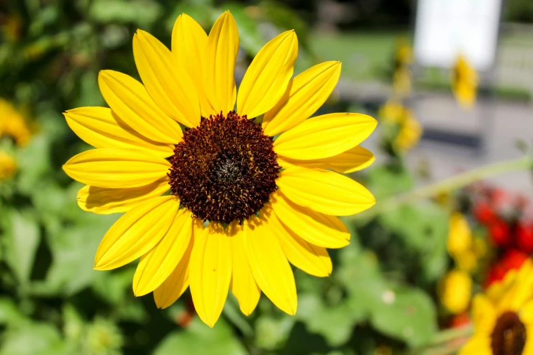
Q: Please determine how far apart the yellow petal at x=111, y=130 and the dark brown disc florets at x=224, y=168 are.
A: about 1.7 inches
Q: Need to know how long the yellow petal at x=111, y=130 is before moving on.
A: about 1.6 inches
Q: How far away from the viewer does the yellow petal at x=111, y=130 sit?
A: about 9.9 inches
